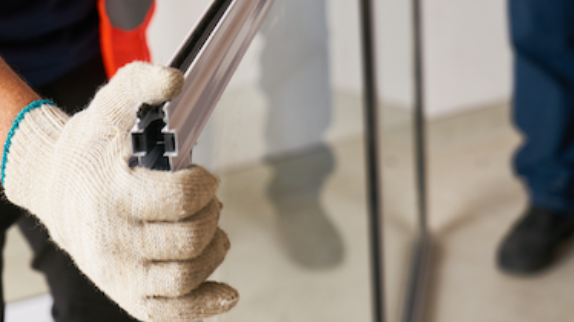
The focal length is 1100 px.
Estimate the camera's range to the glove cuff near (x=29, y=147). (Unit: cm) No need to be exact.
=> Approximately 81 centimeters.
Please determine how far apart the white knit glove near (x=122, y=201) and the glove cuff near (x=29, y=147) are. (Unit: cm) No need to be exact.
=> Roughly 11 centimeters in a straight line.
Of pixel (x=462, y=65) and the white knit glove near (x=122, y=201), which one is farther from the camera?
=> Pixel (x=462, y=65) is further.
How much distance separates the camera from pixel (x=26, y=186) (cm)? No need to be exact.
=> Roughly 81 centimeters.
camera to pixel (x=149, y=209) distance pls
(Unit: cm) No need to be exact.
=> 73 centimeters.
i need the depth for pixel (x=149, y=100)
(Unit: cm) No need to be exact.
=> Maybe 72 centimeters.
